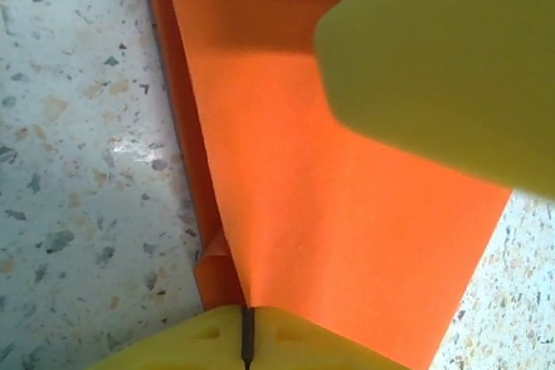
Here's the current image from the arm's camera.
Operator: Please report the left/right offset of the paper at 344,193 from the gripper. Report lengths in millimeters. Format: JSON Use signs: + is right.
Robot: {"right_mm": 20}
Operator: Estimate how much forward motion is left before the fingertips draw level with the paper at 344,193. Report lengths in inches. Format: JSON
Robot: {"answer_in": 0.9}
